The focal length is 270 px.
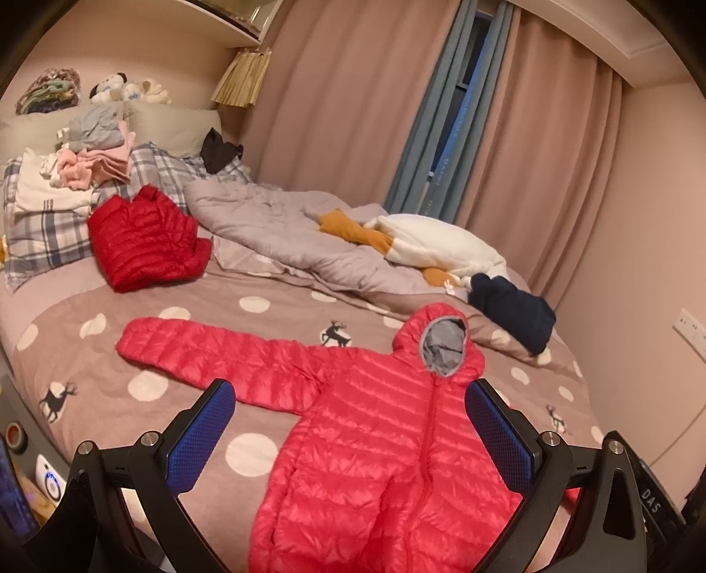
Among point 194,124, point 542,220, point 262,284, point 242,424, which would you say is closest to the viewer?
point 242,424

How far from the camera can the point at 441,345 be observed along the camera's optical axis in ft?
1.812

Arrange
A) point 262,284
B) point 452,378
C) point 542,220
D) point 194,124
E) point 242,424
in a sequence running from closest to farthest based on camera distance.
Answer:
point 242,424 → point 452,378 → point 262,284 → point 194,124 → point 542,220

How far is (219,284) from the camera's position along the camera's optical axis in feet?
1.833

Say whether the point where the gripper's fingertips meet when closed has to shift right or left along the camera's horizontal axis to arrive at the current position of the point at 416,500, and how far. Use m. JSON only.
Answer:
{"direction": "right", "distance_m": 0.068}

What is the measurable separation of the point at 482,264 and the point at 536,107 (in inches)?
40.29

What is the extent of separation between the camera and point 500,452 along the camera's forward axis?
0.074 meters

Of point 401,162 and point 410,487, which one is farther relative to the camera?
point 401,162

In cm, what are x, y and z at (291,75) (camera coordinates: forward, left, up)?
(108.5, 33.1, 125.7)

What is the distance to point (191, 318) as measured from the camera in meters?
0.438

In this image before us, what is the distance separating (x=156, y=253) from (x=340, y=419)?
0.495 m

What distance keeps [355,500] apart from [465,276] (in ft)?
2.383

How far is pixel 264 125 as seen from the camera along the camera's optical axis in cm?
125.0

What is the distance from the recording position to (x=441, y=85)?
98.0cm

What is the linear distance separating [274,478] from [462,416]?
31.9 cm

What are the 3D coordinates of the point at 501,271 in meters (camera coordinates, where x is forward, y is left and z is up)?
(0.894, -0.555, 0.115)

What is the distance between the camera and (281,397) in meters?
0.349

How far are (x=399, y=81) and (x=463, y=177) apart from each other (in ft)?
2.001

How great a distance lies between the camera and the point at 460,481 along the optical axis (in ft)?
0.908

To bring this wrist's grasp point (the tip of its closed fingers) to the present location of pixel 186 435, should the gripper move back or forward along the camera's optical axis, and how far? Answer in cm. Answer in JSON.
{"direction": "back", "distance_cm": 6.3}

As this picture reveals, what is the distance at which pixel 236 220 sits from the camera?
2.552ft

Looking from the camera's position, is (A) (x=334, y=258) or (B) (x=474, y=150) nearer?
(A) (x=334, y=258)

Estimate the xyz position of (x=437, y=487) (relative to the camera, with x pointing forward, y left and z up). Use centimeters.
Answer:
(24.9, -9.8, -21.2)

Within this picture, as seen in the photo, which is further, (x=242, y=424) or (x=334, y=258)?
(x=334, y=258)

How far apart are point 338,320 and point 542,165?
1327mm

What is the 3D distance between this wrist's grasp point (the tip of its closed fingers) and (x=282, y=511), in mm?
191

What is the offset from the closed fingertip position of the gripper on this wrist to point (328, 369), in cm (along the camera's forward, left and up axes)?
(27.8, 3.4, -6.8)
